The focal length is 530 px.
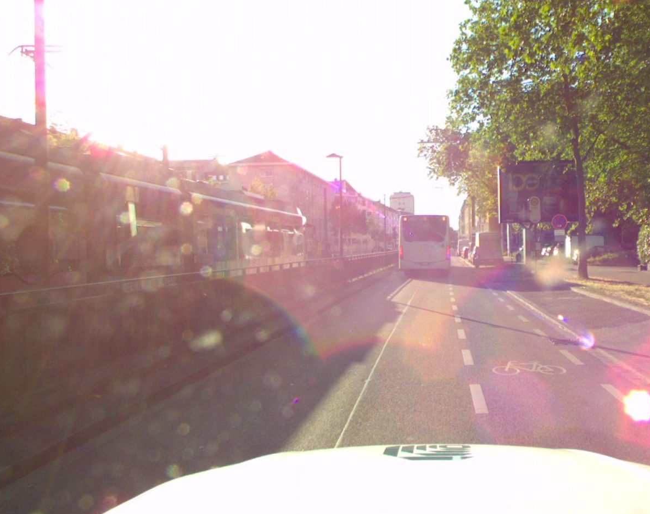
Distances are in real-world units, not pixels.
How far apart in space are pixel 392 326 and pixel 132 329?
5180 millimetres

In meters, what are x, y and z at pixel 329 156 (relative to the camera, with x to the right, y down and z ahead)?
(0.30, -3.53, 19.02)

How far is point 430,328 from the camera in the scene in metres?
9.77

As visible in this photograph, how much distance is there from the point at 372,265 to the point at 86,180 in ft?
54.8

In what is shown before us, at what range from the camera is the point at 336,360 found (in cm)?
730

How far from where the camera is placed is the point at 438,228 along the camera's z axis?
25.0m

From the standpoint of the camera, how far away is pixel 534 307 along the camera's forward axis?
12235mm

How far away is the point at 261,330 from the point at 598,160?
21.7 m

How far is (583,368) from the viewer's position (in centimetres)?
607

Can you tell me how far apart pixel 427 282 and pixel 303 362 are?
1605 centimetres

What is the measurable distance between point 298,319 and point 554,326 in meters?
4.97

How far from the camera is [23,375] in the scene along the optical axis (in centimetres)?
489

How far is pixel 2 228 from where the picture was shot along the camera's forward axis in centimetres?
820

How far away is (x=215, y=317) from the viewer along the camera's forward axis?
8.39 meters

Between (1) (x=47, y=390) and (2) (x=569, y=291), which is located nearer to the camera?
(1) (x=47, y=390)

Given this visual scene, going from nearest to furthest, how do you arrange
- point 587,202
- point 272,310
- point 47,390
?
point 47,390
point 272,310
point 587,202

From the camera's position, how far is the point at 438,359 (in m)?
7.11

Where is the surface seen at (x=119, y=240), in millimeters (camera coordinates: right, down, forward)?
(-3695, -317, 10812)

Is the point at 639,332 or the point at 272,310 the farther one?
the point at 272,310

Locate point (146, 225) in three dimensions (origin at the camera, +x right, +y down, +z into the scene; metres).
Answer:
(-3.50, -0.65, 11.73)

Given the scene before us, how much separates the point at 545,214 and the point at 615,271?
6.47m

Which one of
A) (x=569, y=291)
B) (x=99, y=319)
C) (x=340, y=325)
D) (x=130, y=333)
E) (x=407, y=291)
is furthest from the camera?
(x=407, y=291)

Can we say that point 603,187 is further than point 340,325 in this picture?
Yes
